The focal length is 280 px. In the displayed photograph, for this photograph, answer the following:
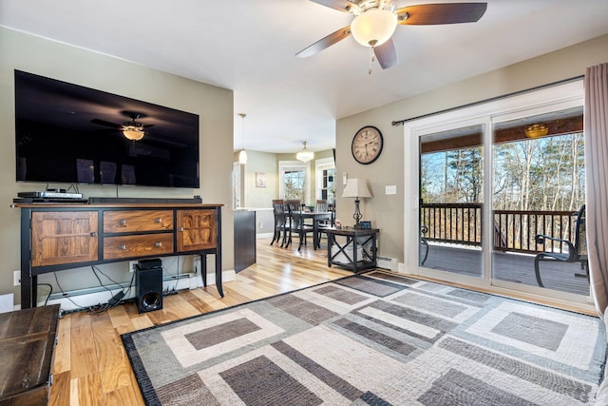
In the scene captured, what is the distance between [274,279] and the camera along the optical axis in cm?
342

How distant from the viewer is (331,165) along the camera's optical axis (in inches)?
294

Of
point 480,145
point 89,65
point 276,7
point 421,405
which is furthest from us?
point 480,145

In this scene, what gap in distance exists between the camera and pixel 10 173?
218 centimetres

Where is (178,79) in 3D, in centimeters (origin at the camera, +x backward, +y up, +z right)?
(-302, 134, -137)

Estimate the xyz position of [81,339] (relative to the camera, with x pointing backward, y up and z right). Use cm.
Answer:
(-192, -94, -154)

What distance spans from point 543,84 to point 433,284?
2.25 metres

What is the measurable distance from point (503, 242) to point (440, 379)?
3900 millimetres

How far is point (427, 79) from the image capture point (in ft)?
10.4

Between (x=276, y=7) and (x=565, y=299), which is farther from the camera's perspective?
(x=565, y=299)

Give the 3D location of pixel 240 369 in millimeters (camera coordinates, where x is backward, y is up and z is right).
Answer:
(-1554, -930, -354)

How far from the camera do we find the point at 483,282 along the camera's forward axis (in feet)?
10.0

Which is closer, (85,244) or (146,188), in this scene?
(85,244)

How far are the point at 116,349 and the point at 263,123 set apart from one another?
3965mm

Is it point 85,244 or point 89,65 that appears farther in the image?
point 89,65

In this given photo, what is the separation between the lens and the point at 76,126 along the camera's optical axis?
2369mm

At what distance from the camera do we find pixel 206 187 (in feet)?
10.6

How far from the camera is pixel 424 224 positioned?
373 centimetres

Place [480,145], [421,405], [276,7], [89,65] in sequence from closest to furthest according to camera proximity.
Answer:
[421,405], [276,7], [89,65], [480,145]

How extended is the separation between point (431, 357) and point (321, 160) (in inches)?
247

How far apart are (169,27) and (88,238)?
173 centimetres

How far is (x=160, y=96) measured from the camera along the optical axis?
114 inches

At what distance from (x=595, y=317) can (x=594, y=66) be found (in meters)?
2.04
